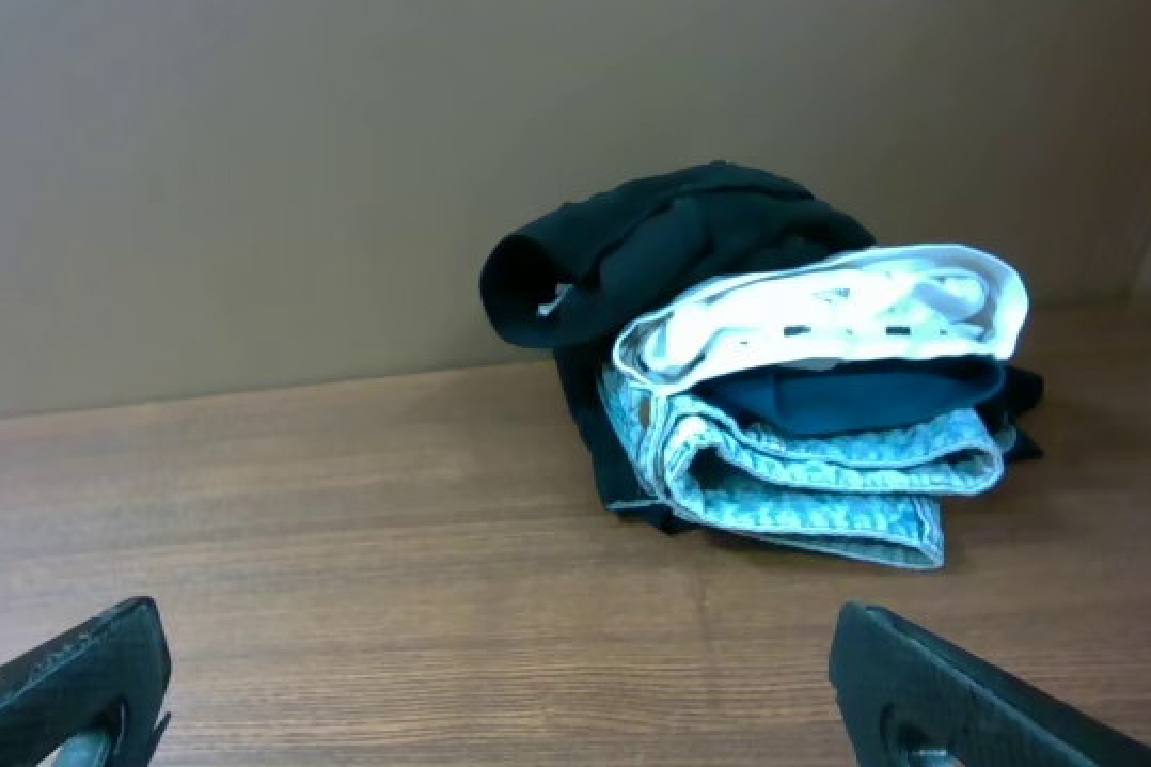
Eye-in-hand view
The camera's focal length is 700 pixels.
Estimate the black garment @ 885,394's real width, not how big it looks in the image. Reply in plain English.
Answer:
The true width of the black garment @ 885,394 is 36 millimetres.
How long is the black garment @ 885,394 please? Reply in plain English.
Answer:
The physical length of the black garment @ 885,394 comes to roughly 144 millimetres.
